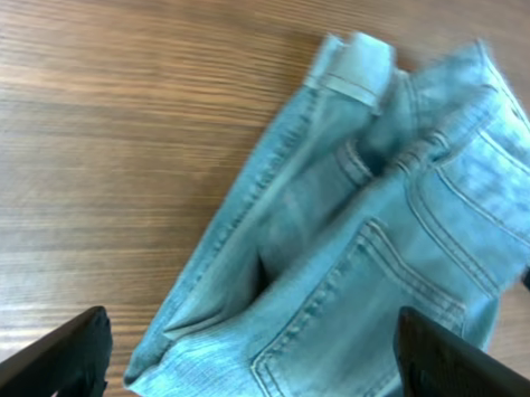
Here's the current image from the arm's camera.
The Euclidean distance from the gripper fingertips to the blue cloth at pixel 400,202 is 158mm.
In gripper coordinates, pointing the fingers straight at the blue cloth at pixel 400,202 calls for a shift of 89mm to the right and 29mm down.
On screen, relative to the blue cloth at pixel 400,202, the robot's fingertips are lower.
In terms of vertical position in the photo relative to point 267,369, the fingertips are further up.
